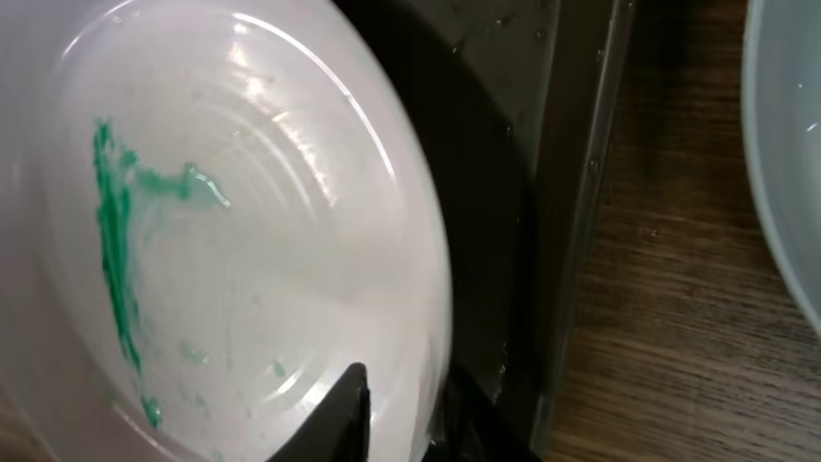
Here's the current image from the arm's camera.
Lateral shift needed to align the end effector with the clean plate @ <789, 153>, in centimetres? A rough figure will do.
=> right by 8
